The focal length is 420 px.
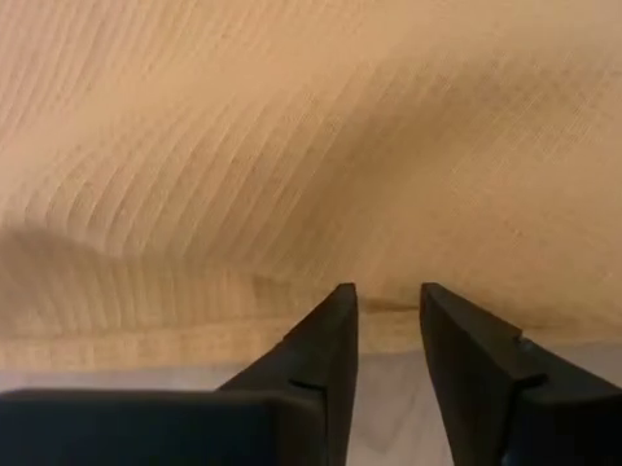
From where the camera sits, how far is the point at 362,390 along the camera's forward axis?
12.8 centimetres

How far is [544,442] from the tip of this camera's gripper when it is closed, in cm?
6.1

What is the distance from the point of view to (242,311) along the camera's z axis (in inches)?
5.12

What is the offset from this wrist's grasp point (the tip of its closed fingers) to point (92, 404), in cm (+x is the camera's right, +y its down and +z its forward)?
(-3.9, -0.6, -7.1)

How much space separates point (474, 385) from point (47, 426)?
0.060m

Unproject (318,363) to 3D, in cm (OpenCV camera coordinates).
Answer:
(0.1, 2.0, 6.6)

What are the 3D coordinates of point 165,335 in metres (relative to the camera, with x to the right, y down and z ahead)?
(-0.044, 0.031, 0.131)

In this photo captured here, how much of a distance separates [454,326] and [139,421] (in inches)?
2.33

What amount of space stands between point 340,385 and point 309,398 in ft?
0.066

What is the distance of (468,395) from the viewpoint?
0.236 ft

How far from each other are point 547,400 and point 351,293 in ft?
0.175

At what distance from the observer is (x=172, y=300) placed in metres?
0.132

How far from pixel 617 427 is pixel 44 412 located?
0.051 metres

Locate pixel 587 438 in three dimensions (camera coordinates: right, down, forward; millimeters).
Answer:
(28, 21, 40)

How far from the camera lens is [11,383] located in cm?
14.3

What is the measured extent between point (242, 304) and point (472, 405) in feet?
0.253

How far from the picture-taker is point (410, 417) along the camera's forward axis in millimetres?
127

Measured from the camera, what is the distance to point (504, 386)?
0.191 ft

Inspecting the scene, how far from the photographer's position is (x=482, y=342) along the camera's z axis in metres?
0.069

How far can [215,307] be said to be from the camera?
5.14 inches
